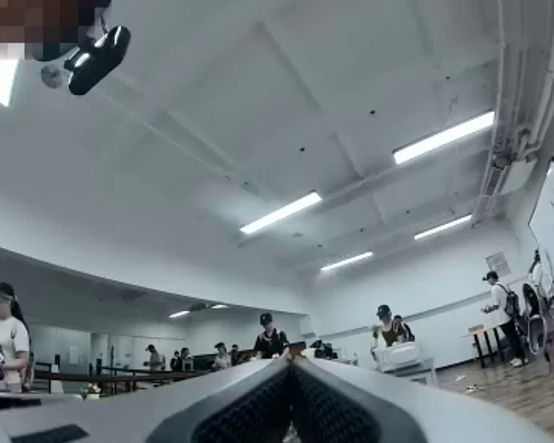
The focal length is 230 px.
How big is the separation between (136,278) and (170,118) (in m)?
2.152

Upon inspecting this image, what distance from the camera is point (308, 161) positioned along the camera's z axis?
3576 mm

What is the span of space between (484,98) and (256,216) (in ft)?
14.372

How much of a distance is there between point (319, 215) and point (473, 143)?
2.920 meters

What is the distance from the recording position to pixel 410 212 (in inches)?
185.74

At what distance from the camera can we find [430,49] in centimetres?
212.1

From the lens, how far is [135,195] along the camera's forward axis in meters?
3.392

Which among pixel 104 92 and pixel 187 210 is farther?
pixel 187 210

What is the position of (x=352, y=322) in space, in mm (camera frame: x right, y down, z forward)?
(2037, 2712, 5667)

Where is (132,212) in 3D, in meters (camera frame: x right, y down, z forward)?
(-2.187, -0.171, 3.231)

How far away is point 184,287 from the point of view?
11.462ft

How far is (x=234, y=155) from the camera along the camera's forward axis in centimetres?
337.0

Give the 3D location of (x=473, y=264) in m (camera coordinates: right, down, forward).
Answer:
(4.714, 0.938, 4.415)

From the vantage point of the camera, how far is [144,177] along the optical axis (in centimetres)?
344.8

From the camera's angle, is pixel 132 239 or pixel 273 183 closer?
pixel 132 239

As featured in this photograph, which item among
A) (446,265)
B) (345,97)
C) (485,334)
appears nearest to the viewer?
(345,97)

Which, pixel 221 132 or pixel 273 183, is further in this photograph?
pixel 273 183

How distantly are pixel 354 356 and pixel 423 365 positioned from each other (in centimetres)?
406.3

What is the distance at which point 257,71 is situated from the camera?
7.936 ft

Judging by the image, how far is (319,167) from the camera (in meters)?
3.698

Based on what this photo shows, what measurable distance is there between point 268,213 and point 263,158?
2.981 feet

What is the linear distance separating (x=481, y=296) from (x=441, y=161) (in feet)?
11.727

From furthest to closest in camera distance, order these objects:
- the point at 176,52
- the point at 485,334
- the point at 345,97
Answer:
1. the point at 485,334
2. the point at 345,97
3. the point at 176,52
